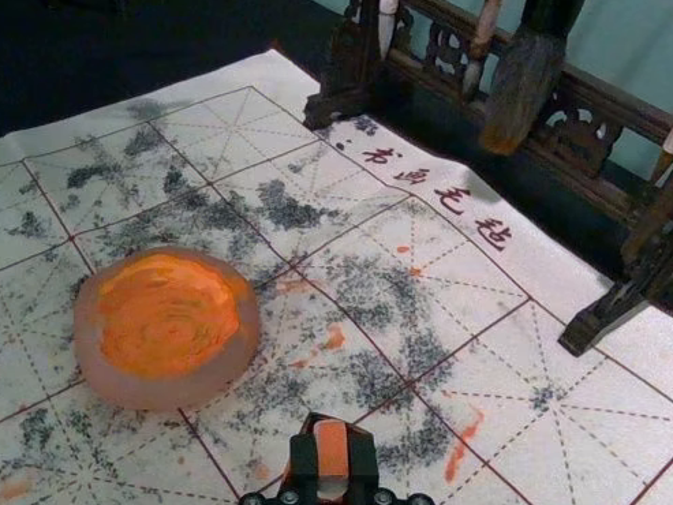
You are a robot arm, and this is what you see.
<question>Can you tell if the surface at [602, 449] is closer to the camera than the surface at [584, 254]? True or false?</question>
<answer>true</answer>
<question>Can you tell if the surface at [634, 371] is closer to the camera than the surface at [307, 464]? True or false?</question>
<answer>false</answer>
<question>Can you tell if the surface at [539, 225] is closer to the camera than the surface at [225, 403]? True or false?</question>
<answer>false</answer>
<question>The surface at [479, 18] closer than 18 inches to the lens? True or false?</question>
<answer>true</answer>
<question>Could you work out the distance between the surface at [634, 371] and the surface at [225, 403]?</question>
<answer>~8.2 inches</answer>
